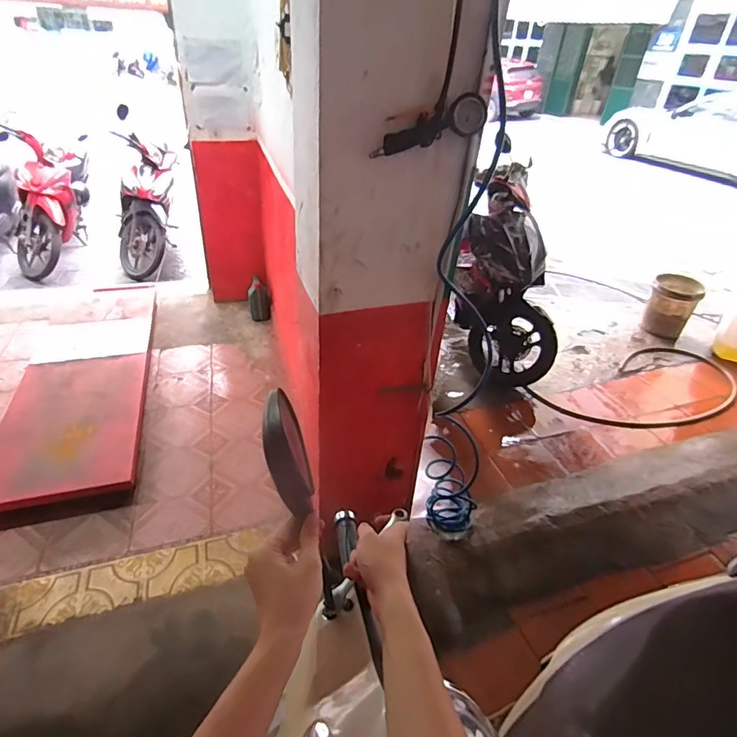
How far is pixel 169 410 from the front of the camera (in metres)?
2.33

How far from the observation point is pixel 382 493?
4.926 feet

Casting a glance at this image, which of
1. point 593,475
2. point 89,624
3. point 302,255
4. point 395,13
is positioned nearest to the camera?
point 395,13

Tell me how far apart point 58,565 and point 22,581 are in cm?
10.8

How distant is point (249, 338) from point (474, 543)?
1774 millimetres

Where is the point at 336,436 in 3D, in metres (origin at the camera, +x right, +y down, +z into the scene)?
(-0.091, 0.190, 1.305)

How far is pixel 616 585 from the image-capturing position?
1720 mm

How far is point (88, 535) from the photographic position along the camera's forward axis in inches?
67.73

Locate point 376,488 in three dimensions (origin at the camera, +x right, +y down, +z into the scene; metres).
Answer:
(0.023, 0.379, 1.475)

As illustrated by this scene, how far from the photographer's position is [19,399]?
2106mm

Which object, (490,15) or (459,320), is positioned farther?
(459,320)

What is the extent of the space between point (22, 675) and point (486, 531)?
61.37 inches

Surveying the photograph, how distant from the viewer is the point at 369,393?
4.099ft

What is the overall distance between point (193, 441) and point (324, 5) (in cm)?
185.6

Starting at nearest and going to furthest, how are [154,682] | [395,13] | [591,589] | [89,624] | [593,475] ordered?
[395,13] → [154,682] → [89,624] → [591,589] → [593,475]

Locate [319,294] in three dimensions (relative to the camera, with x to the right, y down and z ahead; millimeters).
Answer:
(-114, -172, 1057)

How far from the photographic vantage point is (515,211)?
7.683 ft

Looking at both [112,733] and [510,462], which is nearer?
[112,733]

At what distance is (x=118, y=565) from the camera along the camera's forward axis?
5.353 feet

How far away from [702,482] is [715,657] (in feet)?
4.82

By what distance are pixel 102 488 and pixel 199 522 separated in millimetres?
423

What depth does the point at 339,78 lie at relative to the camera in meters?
0.81

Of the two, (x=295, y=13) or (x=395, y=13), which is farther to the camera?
(x=295, y=13)
